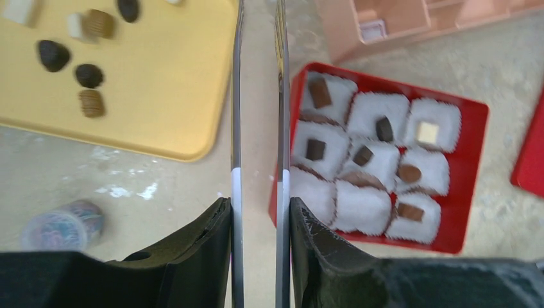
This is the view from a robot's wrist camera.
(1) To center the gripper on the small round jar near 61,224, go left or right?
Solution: left
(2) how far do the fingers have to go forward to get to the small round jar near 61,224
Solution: 59 millimeters
